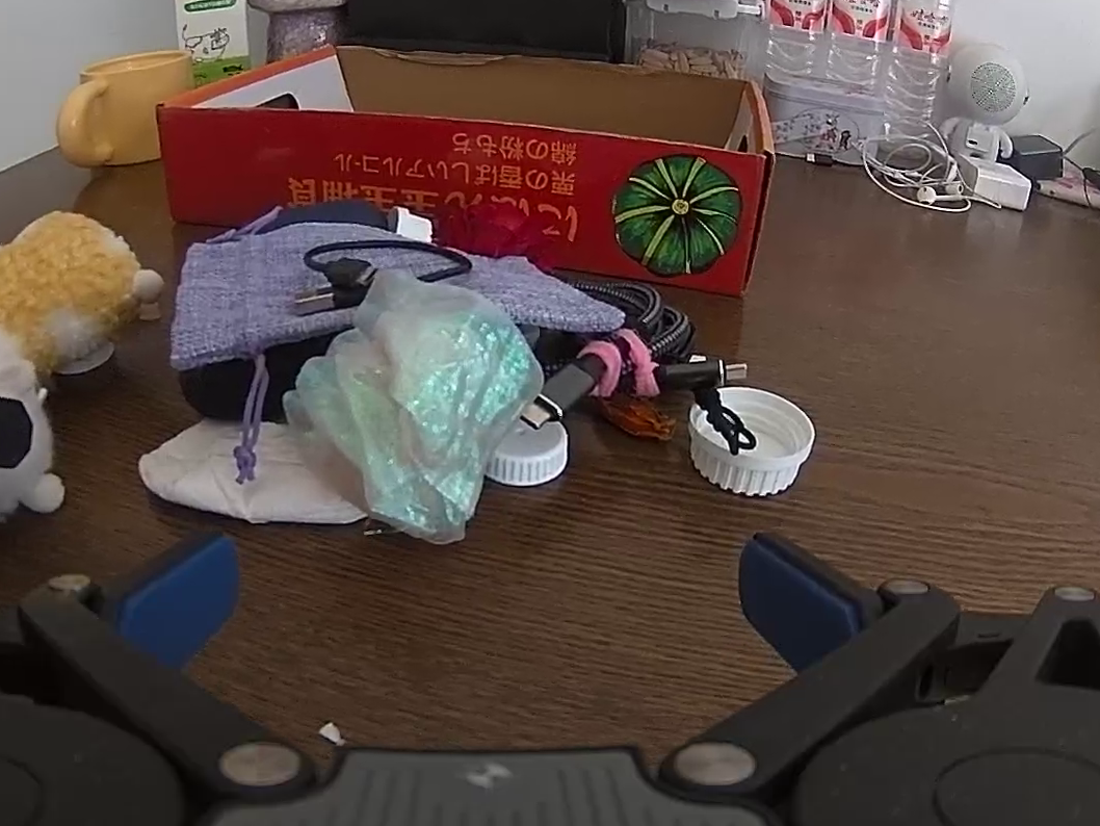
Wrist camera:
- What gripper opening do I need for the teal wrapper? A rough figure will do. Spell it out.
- Two inches
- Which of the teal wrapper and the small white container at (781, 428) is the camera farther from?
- The small white container
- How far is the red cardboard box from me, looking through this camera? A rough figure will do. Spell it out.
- Thirteen inches
